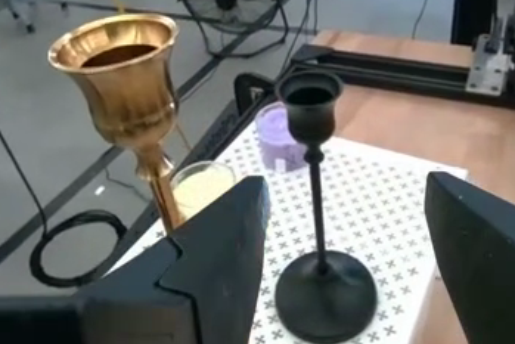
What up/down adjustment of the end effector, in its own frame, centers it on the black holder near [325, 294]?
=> down 16.2 cm
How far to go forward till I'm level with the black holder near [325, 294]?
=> 15.0 cm
